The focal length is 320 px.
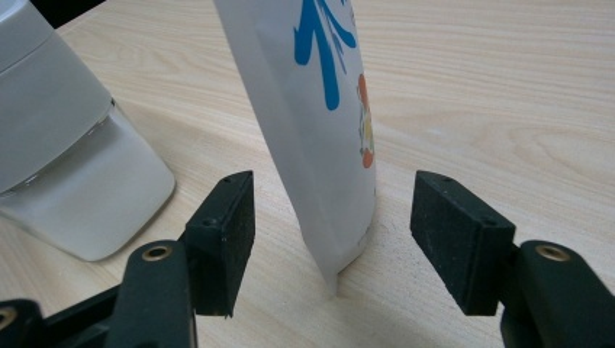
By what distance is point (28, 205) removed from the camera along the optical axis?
0.449 feet

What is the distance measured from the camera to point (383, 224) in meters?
0.159

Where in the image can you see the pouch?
(319, 118)

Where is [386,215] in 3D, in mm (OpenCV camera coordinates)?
(41, 21, 162)

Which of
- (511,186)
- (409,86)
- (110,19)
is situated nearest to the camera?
(511,186)

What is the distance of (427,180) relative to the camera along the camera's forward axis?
9.3 centimetres

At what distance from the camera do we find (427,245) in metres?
0.094

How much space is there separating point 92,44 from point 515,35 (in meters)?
0.448

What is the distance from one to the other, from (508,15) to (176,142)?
11.00 inches

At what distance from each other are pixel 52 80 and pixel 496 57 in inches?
10.21

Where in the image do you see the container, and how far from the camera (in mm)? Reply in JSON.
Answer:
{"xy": [64, 145], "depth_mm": 134}

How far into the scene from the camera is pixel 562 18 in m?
0.236

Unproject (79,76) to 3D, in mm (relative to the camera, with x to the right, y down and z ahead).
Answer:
(-99, -42, 135)

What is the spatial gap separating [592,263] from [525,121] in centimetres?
8.6

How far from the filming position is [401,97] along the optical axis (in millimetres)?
214

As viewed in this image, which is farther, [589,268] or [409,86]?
[409,86]

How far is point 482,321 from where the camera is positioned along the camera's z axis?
0.125 meters

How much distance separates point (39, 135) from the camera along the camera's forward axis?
12.5 centimetres

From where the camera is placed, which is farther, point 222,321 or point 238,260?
point 222,321
